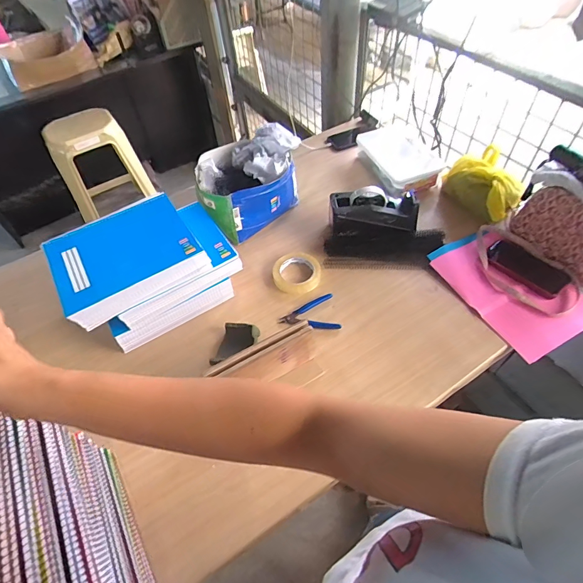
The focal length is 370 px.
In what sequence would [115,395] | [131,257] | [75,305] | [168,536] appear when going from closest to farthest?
[115,395], [168,536], [75,305], [131,257]

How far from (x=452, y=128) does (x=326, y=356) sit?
2.431 feet

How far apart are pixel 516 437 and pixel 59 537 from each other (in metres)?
0.415

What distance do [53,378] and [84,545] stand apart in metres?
0.244

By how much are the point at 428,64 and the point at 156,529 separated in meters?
1.178

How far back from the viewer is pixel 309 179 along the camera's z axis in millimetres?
1178

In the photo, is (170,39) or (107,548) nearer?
(107,548)

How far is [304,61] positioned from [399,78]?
0.455 m

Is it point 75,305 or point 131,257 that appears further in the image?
point 131,257

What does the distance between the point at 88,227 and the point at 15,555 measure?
591mm

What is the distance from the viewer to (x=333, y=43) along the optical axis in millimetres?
1162

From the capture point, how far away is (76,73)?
2.035 meters

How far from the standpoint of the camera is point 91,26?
2.093 metres

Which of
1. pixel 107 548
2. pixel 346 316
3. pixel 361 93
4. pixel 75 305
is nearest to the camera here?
pixel 107 548

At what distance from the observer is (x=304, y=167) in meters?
1.210

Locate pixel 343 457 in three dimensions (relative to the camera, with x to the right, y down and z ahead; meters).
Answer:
(0.038, 0.119, 0.269)

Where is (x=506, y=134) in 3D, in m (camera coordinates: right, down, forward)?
(0.519, -0.379, 0.901)

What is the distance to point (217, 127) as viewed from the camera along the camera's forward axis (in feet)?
8.831

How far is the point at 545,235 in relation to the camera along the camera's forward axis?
0.877 metres

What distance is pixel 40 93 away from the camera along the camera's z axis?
2046 mm

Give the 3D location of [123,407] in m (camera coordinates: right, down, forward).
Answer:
(-0.128, 0.088, 0.285)

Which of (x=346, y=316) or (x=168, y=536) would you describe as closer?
(x=168, y=536)

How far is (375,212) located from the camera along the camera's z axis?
2.878 ft
